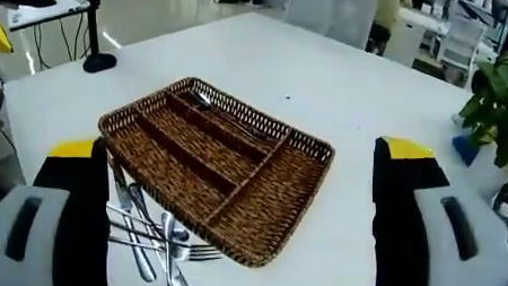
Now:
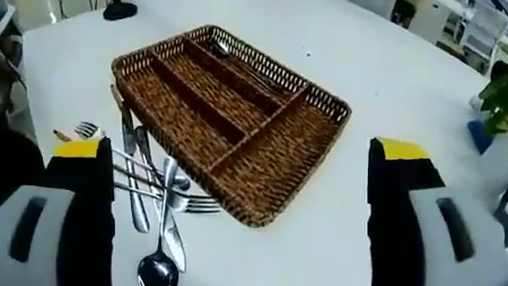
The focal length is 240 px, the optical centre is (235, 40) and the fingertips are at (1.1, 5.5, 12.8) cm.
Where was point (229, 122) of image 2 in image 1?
[219, 175]
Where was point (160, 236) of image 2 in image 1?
[167, 284]
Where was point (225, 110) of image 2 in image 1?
[213, 162]
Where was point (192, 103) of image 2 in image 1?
[181, 158]
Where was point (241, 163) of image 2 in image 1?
[234, 211]
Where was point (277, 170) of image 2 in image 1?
[269, 214]
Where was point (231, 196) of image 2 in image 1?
[231, 243]
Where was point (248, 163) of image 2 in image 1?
[242, 210]
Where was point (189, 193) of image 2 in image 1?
[189, 243]
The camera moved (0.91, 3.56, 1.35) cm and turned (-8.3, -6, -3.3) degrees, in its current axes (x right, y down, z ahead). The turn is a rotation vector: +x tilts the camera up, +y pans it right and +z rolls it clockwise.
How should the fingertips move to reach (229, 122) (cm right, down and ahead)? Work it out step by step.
Match in image 1: (219, 175)
Lens distortion: too large to triangulate
Estimated depth: about 32.4 cm
Right of the camera: about -0.8 cm
Down from the camera: about 11.6 cm
Offset = (right, down, depth) - fingertips = (-0.8, 11.6, 32.4) - (1.1, 5.5, 12.8) = (-1.9, 6.1, 19.6) cm
Between the fingers? no
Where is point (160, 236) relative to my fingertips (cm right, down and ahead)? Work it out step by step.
Match in image 1: (167, 284)
Lens distortion: too large to triangulate
Estimated depth: about 19.8 cm
Right of the camera: about -8.8 cm
Down from the camera: about 22.8 cm
Offset = (right, down, depth) - fingertips = (-8.8, 22.8, 19.8) - (1.1, 5.5, 12.8) = (-9.9, 17.3, 7.0) cm
Between the fingers? no
